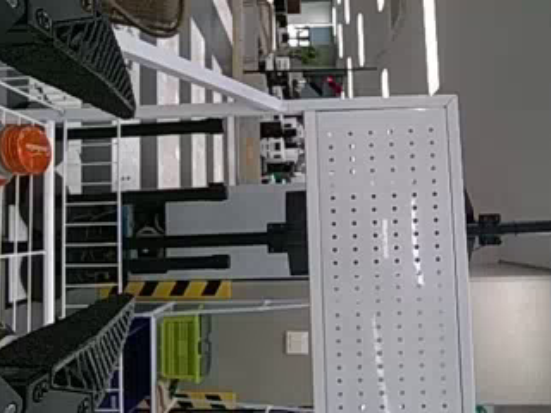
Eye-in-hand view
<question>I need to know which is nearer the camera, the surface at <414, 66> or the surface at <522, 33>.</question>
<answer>The surface at <522, 33>.</answer>
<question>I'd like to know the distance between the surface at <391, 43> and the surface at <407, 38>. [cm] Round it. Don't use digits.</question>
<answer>Fifty-nine centimetres.</answer>
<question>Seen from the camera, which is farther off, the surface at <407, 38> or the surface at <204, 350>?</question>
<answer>The surface at <407, 38>.</answer>
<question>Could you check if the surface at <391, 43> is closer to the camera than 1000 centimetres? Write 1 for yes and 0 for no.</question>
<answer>1</answer>
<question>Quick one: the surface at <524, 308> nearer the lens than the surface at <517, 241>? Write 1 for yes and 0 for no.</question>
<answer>1</answer>
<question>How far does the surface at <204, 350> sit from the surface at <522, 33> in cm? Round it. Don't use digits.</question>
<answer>Two hundred eighty-six centimetres.</answer>
